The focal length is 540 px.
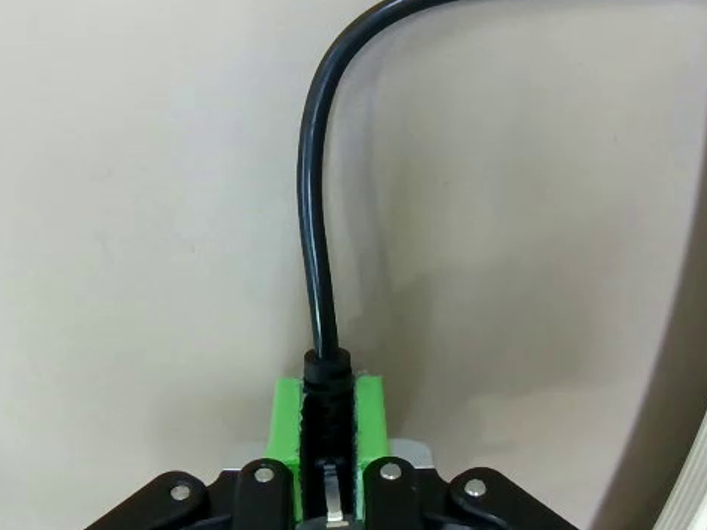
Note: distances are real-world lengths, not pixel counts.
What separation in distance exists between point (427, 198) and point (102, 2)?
0.112 metres

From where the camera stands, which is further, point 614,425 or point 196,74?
point 614,425

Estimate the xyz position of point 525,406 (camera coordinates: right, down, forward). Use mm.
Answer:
(55, 45, 163)

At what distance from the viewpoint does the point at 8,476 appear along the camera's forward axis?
0.573 ft

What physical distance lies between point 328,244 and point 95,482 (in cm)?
12.5

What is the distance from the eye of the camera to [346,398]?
13.9 centimetres

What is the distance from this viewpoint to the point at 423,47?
0.456 ft

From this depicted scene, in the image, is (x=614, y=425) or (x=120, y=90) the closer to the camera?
(x=120, y=90)

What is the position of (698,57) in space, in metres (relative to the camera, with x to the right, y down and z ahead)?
(0.108, -0.063, 0.136)

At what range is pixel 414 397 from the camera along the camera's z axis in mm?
163

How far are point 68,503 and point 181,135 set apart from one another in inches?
5.81

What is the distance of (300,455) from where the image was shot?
0.120 meters

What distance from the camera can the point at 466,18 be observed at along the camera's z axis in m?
0.137

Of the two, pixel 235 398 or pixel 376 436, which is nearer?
pixel 376 436

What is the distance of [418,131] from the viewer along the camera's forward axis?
0.473ft

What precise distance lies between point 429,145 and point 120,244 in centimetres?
9.4

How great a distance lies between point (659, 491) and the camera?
0.172 meters

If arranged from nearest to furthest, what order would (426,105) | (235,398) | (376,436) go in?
(376,436), (426,105), (235,398)

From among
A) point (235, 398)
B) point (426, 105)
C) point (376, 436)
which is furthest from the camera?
point (235, 398)

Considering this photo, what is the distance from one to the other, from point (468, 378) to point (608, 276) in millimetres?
53

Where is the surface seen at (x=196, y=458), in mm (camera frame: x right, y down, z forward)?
(-52, 65, 169)

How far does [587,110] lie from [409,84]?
0.171ft

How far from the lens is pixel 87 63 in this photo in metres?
0.140
